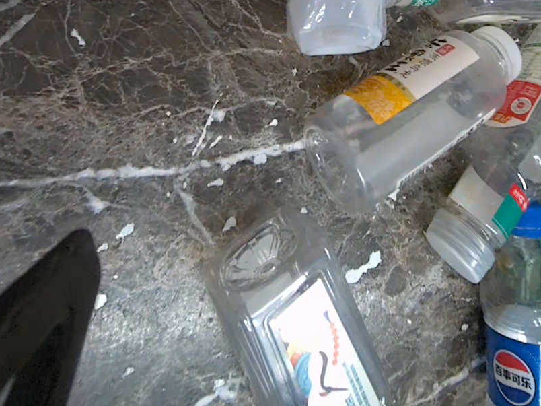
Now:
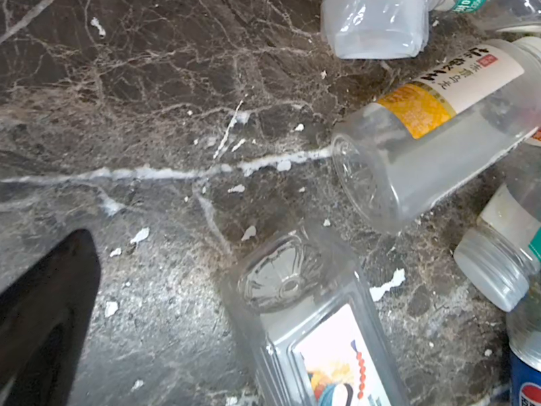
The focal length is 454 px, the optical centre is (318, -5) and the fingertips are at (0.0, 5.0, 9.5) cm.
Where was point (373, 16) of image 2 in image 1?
[332, 13]
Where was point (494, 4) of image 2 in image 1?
out of view
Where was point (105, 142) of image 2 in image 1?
[88, 144]
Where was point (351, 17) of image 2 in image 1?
[313, 16]
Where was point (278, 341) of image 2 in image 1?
[255, 314]
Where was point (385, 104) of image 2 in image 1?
[351, 95]
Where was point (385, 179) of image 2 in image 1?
[352, 164]
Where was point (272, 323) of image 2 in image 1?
[250, 299]
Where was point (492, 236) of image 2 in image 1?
[460, 214]
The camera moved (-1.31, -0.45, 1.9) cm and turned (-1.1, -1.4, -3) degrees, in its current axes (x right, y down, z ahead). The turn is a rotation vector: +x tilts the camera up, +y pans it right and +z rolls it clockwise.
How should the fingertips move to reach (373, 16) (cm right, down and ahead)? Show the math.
Match in image 1: (332, 13)
Lens distortion: small
With the camera's turn undone = (332, 13) rotated by (1.1, 1.4, 3) degrees = (342, 5)
Shift in x = 342 − 373 = -31 px
Pixels from centre = 342 − 318 = 24 px
Depth = (focal length × move right − pixels from centre × move ahead) / shift = (454 × (-1.31) − 24 × 1.9) / (-31) = (-594.74 − 45.6) / (-31) = -640.34 / (-31) = 20.7 cm
Right of the camera = (x − centre x) × depth / focal length = (373 − 318) × 20.7 / 454 = 2.5 cm
Down from the camera = (y − centre y) × depth / focal length = (16 − (-5)) × 20.7 / 454 = 1.0 cm
Offset = (right, down, depth) − fingertips = (2.5, 1.0, 20.7) − (0.0, 5.0, 9.5) = (2.5, -4.0, 11.2) cm
Between the fingers? no
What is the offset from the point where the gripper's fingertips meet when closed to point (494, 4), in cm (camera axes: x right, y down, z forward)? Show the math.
Match in image 1: out of view, so can't triangulate
Depth ≈ 27.1 cm
Right of the camera = (x − centre x) × depth / focal length = (494 − 318) × 27.1 / 454 = 10.5 cm
Down from the camera = (y − centre y) × depth / focal length = (4 − (-5)) × 27.1 / 454 = 0.5 cm
Offset = (right, down, depth) − fingertips = (10.5, 0.5, 27.1) − (0.0, 5.0, 9.5) = (10.5, -4.5, 17.6) cm
Between the fingers? no
